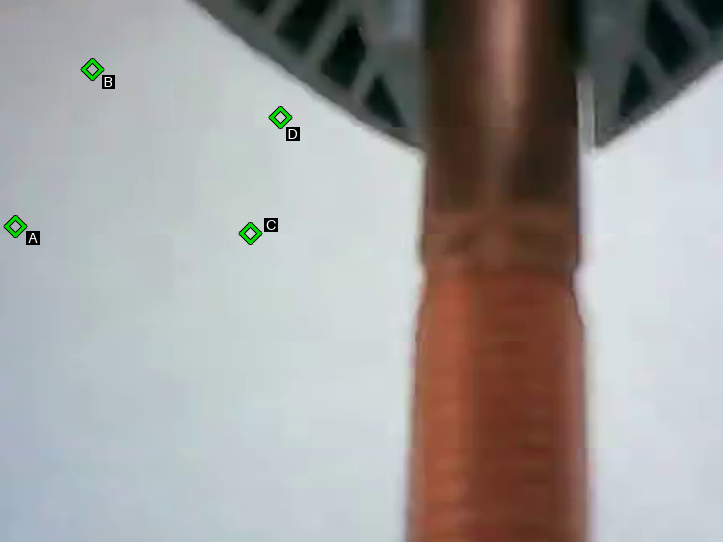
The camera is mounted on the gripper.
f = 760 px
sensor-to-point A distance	7.4 inches
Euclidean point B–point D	1.8 inches
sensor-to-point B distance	6.8 inches
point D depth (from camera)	7.0 inches
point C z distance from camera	7.5 inches
